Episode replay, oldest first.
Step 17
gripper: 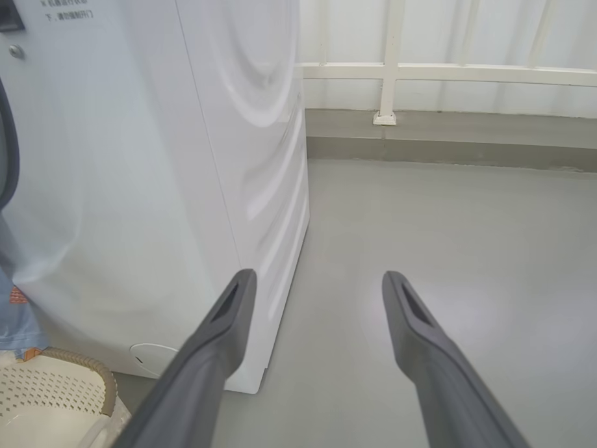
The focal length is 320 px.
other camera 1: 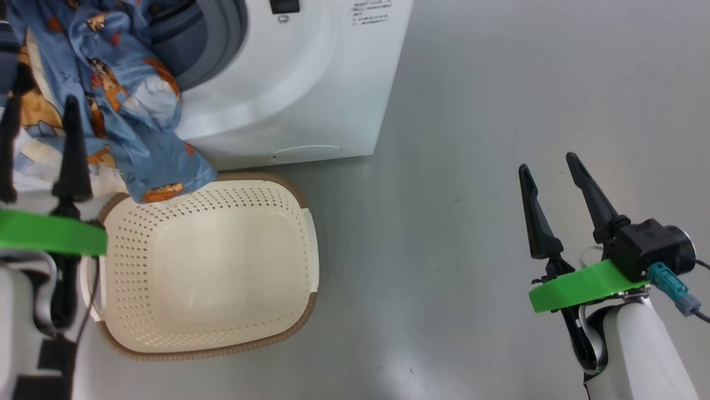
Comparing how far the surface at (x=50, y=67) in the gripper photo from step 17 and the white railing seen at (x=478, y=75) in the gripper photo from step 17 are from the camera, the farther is the white railing seen at (x=478, y=75) in the gripper photo from step 17.
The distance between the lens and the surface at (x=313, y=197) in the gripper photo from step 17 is 80.6 centimetres.
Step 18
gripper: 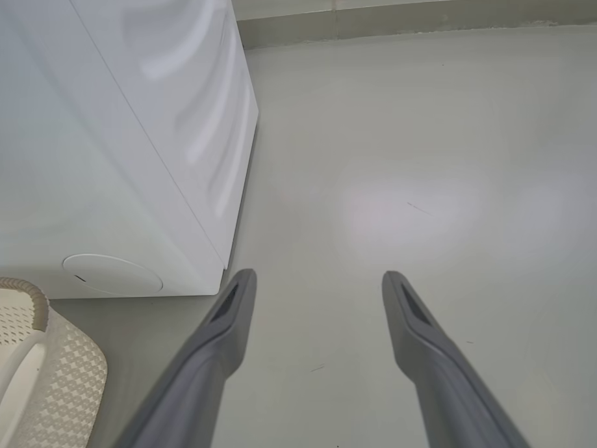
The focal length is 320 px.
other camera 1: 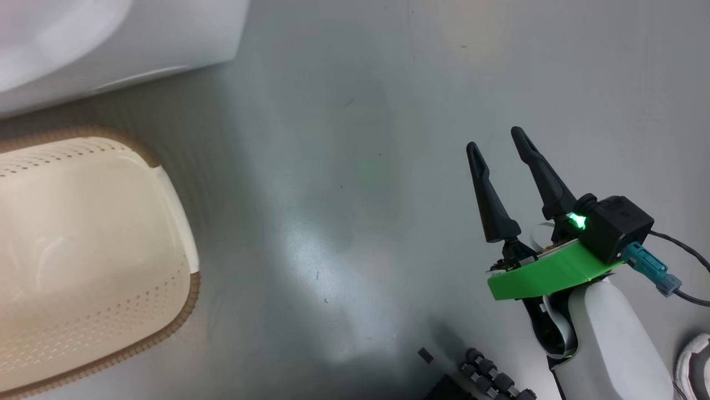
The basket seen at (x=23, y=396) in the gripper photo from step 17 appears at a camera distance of 43.4 centimetres.
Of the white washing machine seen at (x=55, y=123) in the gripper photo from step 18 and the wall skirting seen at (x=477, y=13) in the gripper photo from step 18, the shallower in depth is the white washing machine.
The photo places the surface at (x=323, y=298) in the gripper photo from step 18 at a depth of 39.5 centimetres.
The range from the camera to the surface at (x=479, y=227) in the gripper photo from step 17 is 67.5 centimetres.
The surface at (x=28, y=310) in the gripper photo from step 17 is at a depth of 34.6 centimetres.
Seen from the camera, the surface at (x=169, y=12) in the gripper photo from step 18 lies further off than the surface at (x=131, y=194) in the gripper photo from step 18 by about 5.0 centimetres.
